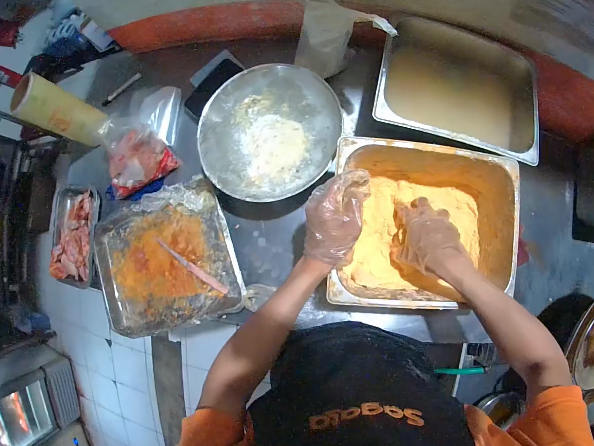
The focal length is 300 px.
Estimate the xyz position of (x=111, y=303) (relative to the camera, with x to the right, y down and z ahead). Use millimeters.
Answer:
(-468, 185, 626)

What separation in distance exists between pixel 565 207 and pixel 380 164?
2.489 feet

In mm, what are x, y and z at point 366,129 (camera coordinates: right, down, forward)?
(143, -202, 615)

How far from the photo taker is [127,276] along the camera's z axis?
0.643 metres

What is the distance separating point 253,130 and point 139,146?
26.0cm

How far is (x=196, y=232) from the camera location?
631 millimetres

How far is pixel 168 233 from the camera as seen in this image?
0.641 metres

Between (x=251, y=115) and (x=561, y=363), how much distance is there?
2.349 feet

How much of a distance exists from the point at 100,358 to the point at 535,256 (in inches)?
93.22

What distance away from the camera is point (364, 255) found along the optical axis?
1.882 feet

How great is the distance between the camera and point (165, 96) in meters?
0.628

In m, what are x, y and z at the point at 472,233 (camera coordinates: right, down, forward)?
(0.357, 0.019, 0.544)

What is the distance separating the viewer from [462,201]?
561 millimetres

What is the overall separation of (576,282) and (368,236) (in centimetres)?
84.6

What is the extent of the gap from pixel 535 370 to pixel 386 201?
0.414 m

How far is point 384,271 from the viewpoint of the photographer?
549 mm

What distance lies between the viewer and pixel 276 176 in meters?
0.616

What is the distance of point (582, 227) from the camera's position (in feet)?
2.288
